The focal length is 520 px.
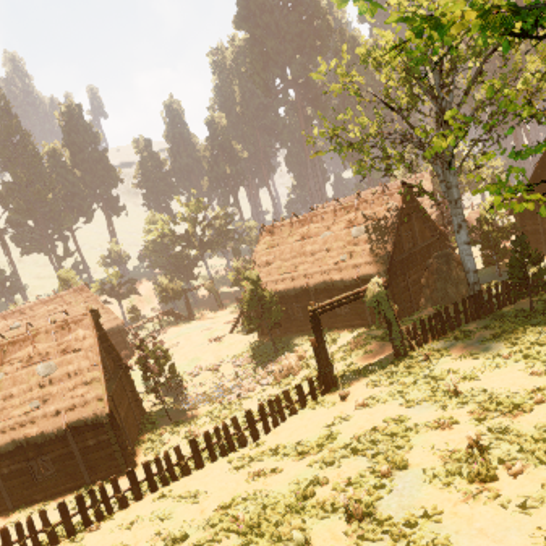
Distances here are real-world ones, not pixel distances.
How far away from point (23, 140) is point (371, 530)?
84.1m

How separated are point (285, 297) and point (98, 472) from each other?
18.5 meters

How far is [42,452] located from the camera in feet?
76.7

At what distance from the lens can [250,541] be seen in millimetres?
11901

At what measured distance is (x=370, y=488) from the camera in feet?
42.0

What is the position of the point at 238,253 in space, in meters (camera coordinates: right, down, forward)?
(-4.77, -2.07, 70.57)

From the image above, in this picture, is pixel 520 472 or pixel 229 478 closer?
pixel 520 472

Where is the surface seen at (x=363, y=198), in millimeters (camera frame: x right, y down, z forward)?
(5965, -4655, 36672)

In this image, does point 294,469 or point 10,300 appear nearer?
point 294,469

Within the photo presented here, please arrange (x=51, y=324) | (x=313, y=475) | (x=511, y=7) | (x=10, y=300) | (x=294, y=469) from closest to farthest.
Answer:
(x=511, y=7) < (x=313, y=475) < (x=294, y=469) < (x=51, y=324) < (x=10, y=300)

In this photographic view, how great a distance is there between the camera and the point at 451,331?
24.9 meters

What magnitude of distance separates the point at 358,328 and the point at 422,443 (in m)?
19.9

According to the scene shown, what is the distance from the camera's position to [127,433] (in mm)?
25862

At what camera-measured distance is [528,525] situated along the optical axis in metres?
9.80

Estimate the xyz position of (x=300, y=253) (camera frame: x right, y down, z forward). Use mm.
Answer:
(1858, -1081, 38135)

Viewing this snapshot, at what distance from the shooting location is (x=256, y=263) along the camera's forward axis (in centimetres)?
4105

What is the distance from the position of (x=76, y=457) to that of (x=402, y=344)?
1633cm

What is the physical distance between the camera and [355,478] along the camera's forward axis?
1355 centimetres

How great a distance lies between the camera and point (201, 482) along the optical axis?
55.2ft

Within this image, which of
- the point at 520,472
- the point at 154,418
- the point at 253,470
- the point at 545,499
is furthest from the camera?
the point at 154,418

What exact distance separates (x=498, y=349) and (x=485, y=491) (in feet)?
34.2

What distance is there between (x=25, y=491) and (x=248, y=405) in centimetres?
1231

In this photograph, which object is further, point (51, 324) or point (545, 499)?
point (51, 324)
